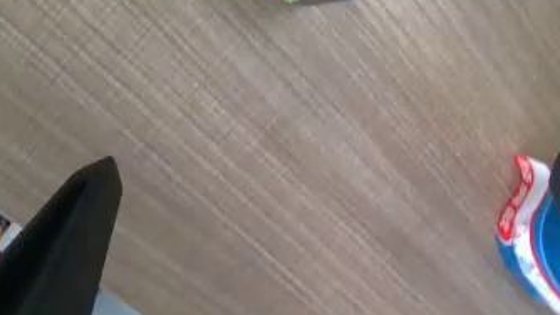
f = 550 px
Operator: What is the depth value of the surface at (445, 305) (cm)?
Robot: 27.8 cm
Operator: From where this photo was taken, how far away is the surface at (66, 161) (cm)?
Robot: 23.4 cm
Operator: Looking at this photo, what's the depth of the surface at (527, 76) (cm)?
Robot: 25.3 cm
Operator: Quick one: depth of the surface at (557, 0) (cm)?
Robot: 24.7 cm
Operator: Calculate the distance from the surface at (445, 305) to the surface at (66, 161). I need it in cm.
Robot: 19.7 cm
